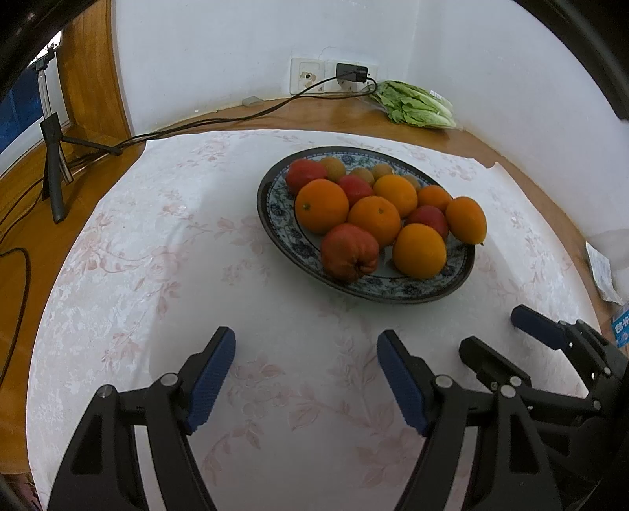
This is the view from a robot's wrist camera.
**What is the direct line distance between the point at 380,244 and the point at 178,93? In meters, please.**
0.426

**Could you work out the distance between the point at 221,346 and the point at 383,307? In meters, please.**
0.095

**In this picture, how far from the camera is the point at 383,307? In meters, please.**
0.140

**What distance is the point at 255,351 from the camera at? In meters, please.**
0.119

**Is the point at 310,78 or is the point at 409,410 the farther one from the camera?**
point at 310,78

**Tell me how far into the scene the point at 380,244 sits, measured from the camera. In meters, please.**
0.143

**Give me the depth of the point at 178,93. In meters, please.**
0.297

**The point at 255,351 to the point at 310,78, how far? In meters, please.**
0.546

